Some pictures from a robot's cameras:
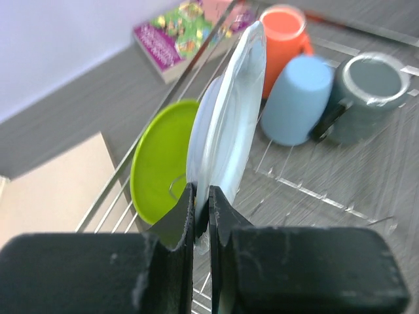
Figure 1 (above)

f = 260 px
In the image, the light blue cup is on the right.
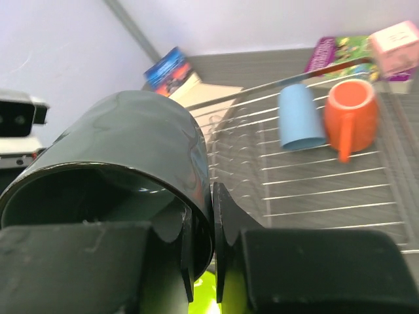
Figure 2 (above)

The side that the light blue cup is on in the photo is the right.
